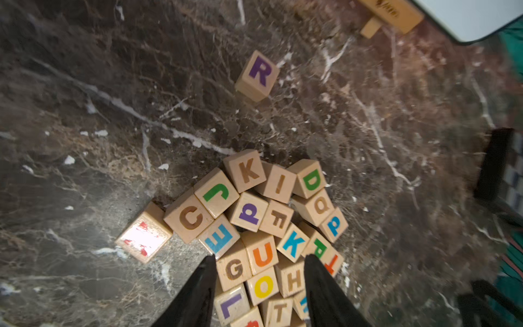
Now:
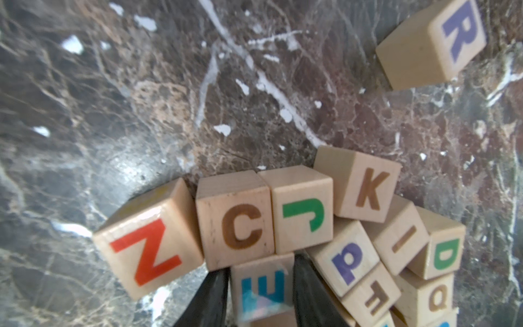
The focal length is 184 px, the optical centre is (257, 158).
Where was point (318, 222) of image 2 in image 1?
[226, 193]
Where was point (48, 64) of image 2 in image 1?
[61, 174]
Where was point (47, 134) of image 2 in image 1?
[72, 208]
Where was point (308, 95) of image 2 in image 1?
[205, 128]
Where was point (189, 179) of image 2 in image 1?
[156, 200]
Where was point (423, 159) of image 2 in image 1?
[295, 130]
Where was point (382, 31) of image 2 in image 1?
[234, 75]
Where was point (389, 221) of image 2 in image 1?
[267, 179]
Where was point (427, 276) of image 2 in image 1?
[307, 196]
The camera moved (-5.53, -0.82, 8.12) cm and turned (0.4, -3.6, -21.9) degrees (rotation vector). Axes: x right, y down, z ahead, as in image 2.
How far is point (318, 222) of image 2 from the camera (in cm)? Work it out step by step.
In image 1: (226, 193)
Lens distortion: small
Corrected for the turn = (226, 193) rotated by (-0.4, 3.6, 21.9) degrees = (227, 182)
Parallax in x = 227 - 318 = -91 px
Pixels from centre = 227 - 257 = -30 px
Depth = (focal length * move right - pixels from centre * move ahead) / parallax = (184 * (-5.53) - (-30) * 8.12) / (-91) = (-1017.52 - (-243.6)) / (-91) = -773.92 / (-91) = 8.5 cm
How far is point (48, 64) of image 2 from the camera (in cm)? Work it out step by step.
In image 1: (61, 174)
Lens distortion: small, but non-square pixels can throw off triangulation
Estimated depth: about 7.5 cm
